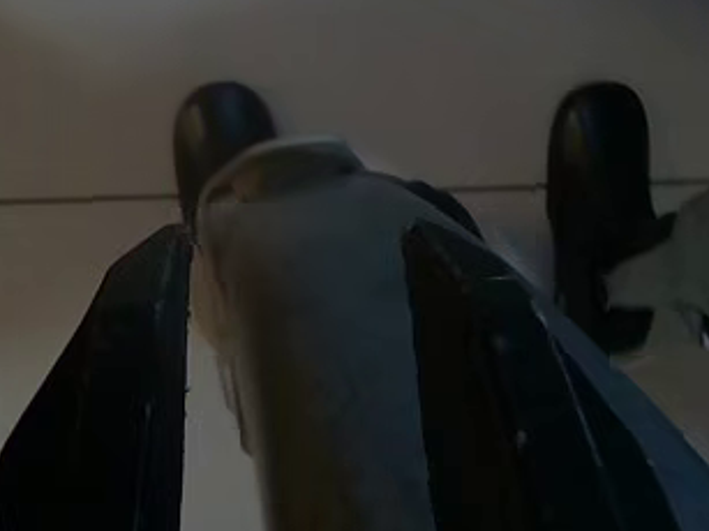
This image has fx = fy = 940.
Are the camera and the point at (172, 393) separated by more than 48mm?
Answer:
Yep
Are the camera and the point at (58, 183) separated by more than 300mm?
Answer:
Yep
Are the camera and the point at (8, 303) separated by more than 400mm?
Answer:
Yep
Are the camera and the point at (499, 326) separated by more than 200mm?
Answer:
Nope
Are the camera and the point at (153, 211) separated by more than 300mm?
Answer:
Yep
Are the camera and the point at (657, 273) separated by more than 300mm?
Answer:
Yep
